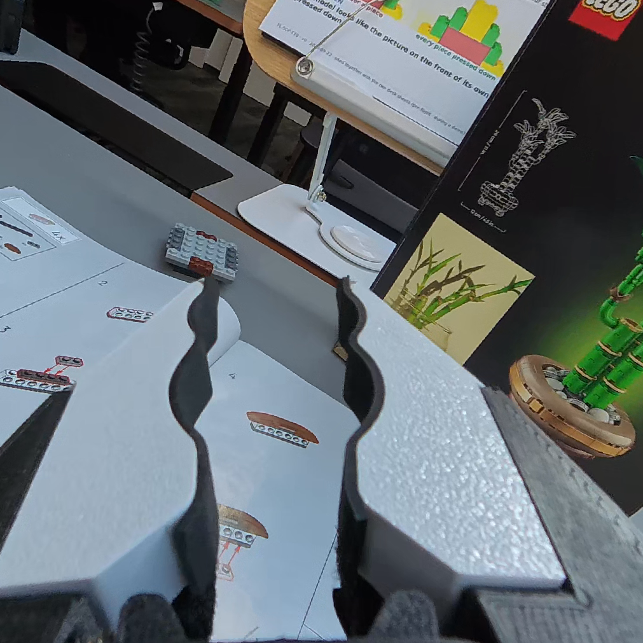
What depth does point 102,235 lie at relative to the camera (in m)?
0.34

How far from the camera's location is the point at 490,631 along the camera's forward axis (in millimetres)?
60

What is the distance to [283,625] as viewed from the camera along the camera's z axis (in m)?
0.19

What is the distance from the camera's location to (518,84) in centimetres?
27.2

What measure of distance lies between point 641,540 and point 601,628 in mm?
16

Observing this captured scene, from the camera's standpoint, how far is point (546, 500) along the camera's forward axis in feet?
0.25

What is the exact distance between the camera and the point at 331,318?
40.0 cm

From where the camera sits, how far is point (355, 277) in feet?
1.56

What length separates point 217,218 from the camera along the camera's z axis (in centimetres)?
44.7

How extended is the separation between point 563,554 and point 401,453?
2.5cm

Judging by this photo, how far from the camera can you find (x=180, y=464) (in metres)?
0.08

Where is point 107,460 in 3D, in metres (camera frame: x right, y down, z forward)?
(-0.034, 0.022, 0.077)

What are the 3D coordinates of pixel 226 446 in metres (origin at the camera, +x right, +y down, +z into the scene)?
(-0.049, 0.061, 0.247)

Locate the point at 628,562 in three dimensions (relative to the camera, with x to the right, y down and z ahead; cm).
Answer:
(3.8, 3.0, 6.8)
